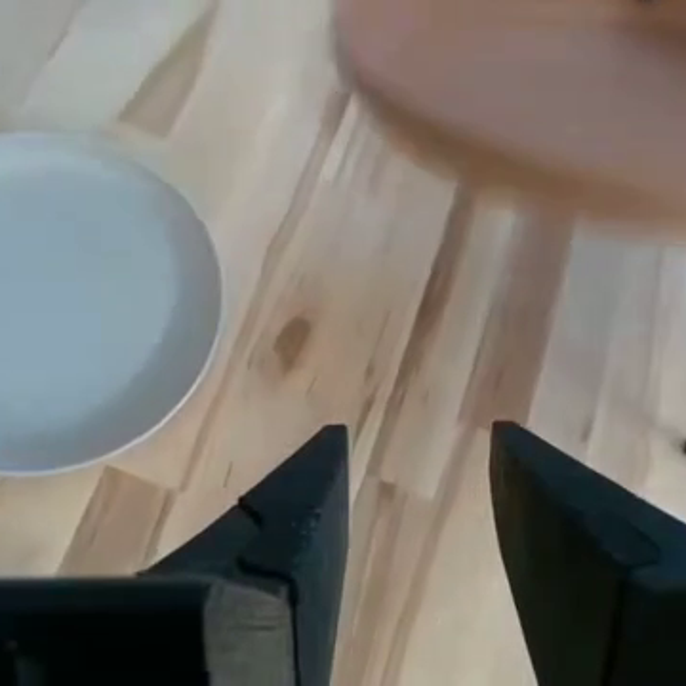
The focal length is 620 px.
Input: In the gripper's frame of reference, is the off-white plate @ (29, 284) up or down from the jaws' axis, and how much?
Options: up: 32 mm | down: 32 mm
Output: down: 32 mm
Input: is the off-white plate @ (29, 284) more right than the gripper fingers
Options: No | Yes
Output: No
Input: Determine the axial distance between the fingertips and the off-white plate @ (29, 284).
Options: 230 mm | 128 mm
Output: 230 mm
